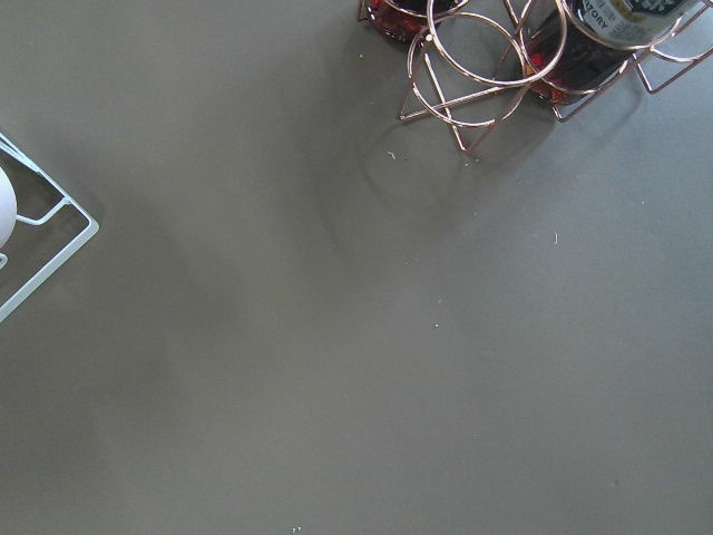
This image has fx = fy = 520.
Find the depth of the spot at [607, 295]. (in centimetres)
41.5 centimetres.
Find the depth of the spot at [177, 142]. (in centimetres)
39.5 centimetres.
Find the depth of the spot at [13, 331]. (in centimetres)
36.2 centimetres.
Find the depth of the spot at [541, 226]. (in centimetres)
41.7 centimetres.
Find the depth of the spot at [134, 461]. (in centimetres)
35.8 centimetres.
